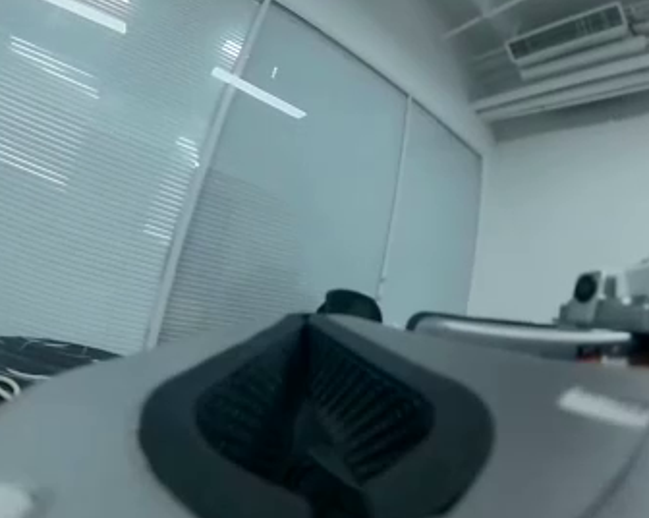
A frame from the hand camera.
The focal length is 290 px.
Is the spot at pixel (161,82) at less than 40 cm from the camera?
No
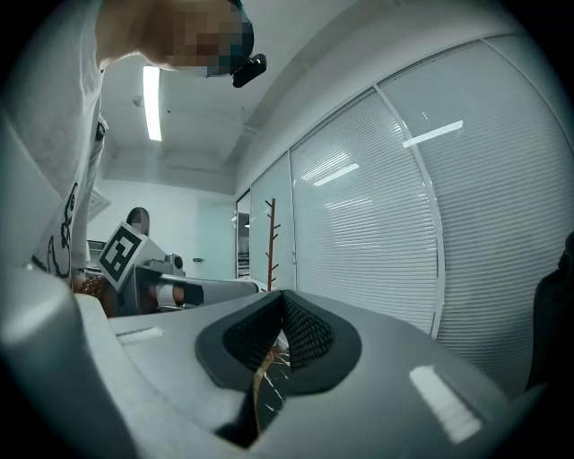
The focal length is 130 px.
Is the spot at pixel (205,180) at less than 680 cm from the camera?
Yes
